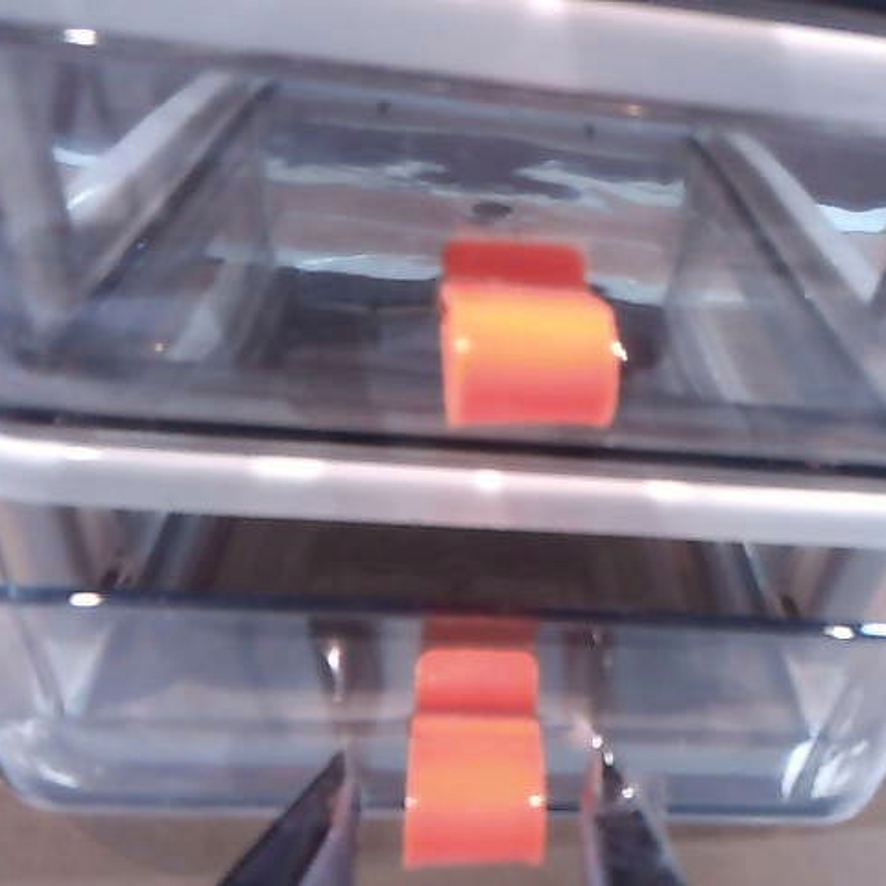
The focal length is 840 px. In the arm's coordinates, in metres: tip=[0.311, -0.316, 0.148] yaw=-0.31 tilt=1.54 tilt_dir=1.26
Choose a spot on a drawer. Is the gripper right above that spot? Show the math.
Drawer: pixel (475, 711)
Where the gripper would land: (465, 834)
Gap right in the image ~ -0.001 m
Gap up in the image ~ 0.016 m
Image right, in the arm's axes = (cos(yaw), sin(yaw)) = (cos(-0.31), sin(-0.31)) = (0.952, -0.305)
Image up, in the arm's axes = (-sin(yaw), cos(yaw)) = (0.305, 0.952)
Move = gap right * image right + gap up * image up = -0.001 * (0.952, -0.305) + 0.016 * (0.305, 0.952) = (0.004, 0.016) m
Target = tip + move = (0.311, -0.316) + (0.004, 0.016) = (0.315, -0.300) m
Length of the move = sqrt(0.004**2 + 0.016**2) = 0.016 m
Lined up (within 0.02 m)? 0.016 < 0.02, so yes
